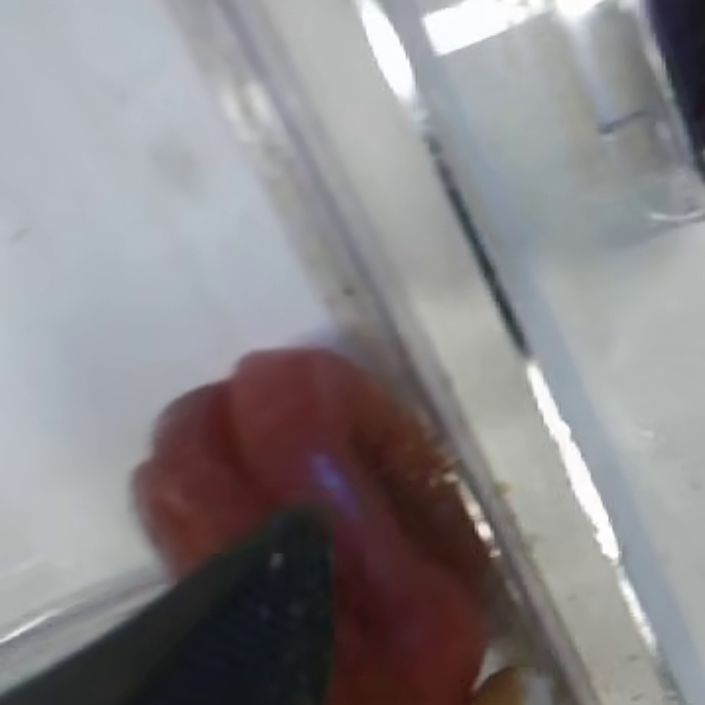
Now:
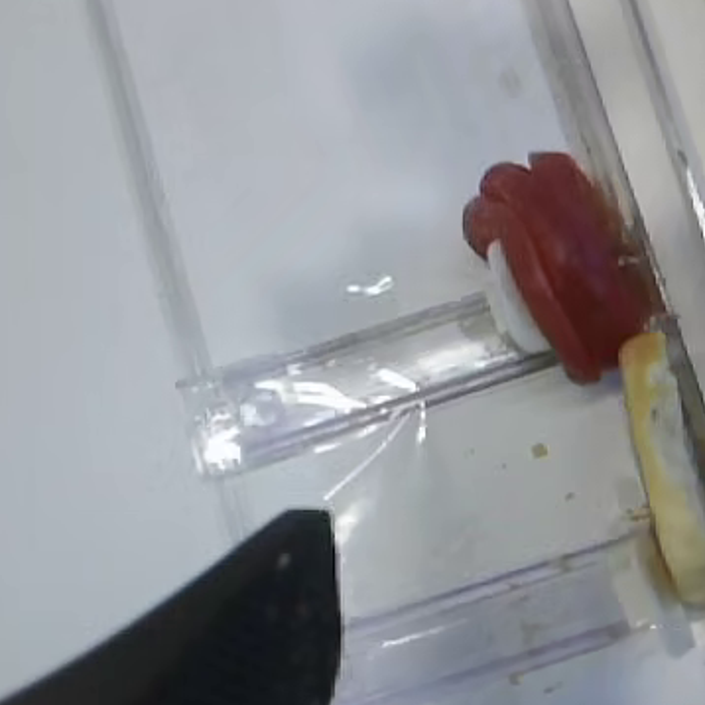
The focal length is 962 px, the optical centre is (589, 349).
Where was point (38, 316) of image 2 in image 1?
out of view
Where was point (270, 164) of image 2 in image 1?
out of view
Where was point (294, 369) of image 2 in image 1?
out of view
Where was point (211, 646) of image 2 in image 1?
on the gripper
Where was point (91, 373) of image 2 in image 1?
out of view
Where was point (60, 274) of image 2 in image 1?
out of view
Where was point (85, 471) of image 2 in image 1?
out of view
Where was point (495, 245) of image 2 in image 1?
hidden
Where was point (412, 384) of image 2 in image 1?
out of view
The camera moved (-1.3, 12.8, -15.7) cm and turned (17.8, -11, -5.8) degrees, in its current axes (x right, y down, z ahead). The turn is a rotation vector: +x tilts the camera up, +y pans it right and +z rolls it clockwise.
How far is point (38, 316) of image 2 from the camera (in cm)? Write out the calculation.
Match in image 1: out of view, so can't triangulate
Depth ≈ 36.9 cm
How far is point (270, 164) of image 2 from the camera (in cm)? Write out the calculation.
Match in image 1: out of view, so can't triangulate
Depth ≈ 37.3 cm
